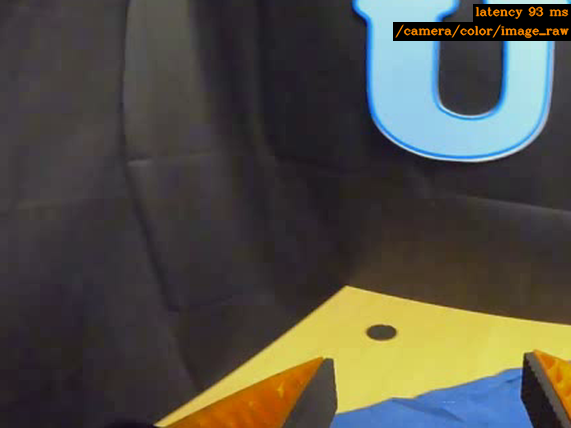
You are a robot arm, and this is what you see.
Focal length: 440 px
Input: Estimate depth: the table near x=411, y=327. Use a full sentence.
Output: The table near x=411, y=327 appears at a camera distance of 69.8 cm.
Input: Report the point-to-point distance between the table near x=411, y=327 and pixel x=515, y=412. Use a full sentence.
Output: In the real scene, the table near x=411, y=327 and pixel x=515, y=412 are separated by 29.6 cm, point to point.
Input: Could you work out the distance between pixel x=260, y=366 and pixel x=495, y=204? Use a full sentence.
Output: A string stretched from pixel x=260, y=366 to pixel x=495, y=204 would measure 46.8 cm.
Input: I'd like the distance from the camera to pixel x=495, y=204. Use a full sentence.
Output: The camera depth at pixel x=495, y=204 is 60.5 cm.
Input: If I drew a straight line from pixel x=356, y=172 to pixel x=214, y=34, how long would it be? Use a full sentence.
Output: The estimated distance from pixel x=214, y=34 to pixel x=356, y=172 is 41.7 cm.
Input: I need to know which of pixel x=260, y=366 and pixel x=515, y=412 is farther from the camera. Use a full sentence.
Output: Comparing pixel x=260, y=366 with pixel x=515, y=412, the object at greater depth is pixel x=260, y=366.
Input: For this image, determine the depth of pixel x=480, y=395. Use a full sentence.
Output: The camera is separated from pixel x=480, y=395 by 46.8 cm.
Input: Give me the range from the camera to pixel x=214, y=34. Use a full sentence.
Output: The camera depth at pixel x=214, y=34 is 76.4 cm.
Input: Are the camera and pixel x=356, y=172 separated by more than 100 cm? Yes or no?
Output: No
